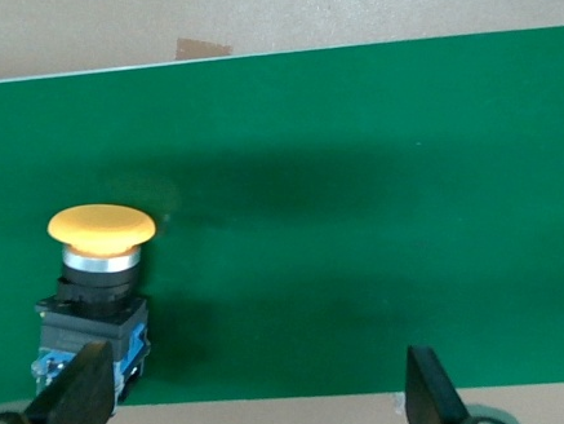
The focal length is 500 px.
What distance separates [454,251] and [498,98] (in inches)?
2.47

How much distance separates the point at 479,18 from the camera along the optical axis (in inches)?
9.59

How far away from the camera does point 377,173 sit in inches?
7.74

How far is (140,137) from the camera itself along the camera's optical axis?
200 mm

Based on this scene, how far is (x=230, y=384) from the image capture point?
224 millimetres

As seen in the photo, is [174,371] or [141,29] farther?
[141,29]

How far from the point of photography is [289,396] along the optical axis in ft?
0.735

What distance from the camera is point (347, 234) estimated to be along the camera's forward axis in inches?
8.02

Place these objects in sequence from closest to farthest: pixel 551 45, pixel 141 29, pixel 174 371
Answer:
pixel 551 45 < pixel 174 371 < pixel 141 29

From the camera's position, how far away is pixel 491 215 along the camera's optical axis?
198 mm

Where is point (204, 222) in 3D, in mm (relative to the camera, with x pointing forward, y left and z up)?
(207, 32, -4)

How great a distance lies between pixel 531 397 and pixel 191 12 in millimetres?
292

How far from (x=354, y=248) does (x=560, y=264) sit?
84 mm

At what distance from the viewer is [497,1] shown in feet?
0.789

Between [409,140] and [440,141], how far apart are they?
12 mm

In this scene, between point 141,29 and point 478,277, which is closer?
point 478,277

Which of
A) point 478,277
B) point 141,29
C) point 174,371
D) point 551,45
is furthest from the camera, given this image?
point 141,29

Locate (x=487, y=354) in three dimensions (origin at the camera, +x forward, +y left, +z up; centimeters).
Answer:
(21.3, -8.7, -6.0)

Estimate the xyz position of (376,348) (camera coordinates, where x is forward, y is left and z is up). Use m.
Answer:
(0.215, -0.040, -0.058)

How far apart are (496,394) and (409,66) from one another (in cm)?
21.4

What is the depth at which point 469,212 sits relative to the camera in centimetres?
19.8

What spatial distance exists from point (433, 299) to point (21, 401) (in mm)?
187

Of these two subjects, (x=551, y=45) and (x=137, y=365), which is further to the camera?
(x=137, y=365)
